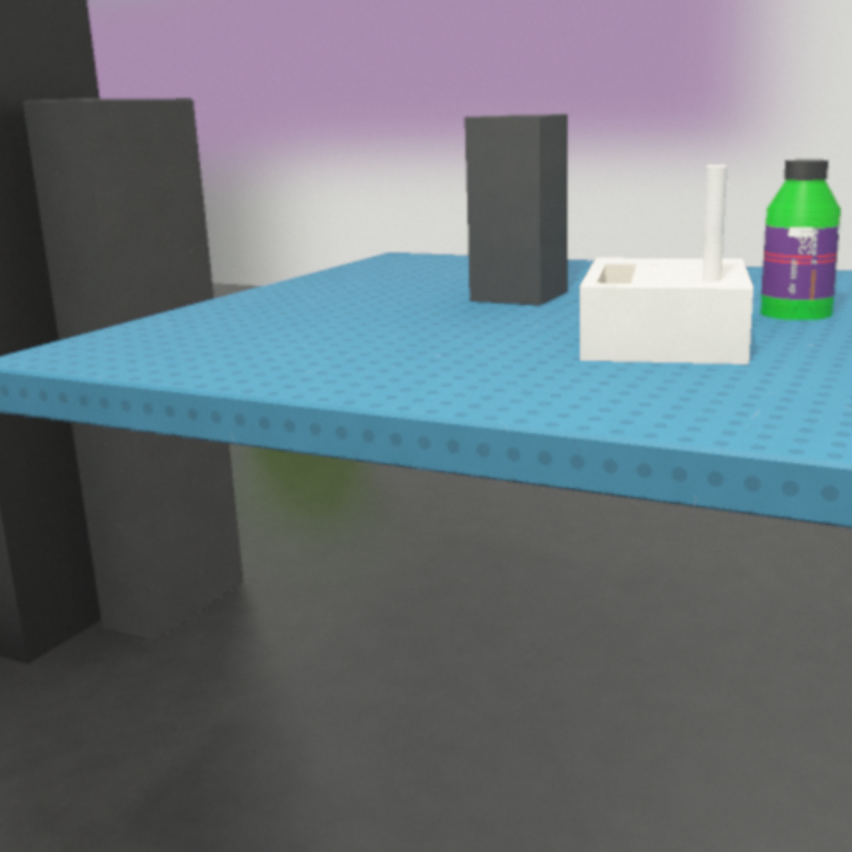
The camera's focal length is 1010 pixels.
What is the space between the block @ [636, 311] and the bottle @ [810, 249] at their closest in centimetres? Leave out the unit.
3.4
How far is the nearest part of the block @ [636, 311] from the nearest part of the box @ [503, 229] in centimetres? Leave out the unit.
7.5
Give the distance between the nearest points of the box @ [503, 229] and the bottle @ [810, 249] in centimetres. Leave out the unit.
16.4
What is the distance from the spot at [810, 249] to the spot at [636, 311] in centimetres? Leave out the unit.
17.5
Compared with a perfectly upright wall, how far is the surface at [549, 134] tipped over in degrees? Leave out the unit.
0
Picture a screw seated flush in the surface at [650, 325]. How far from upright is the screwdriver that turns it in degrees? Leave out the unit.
90
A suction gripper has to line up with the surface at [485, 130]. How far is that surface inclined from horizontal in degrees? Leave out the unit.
90
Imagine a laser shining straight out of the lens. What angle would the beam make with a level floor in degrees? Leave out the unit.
17
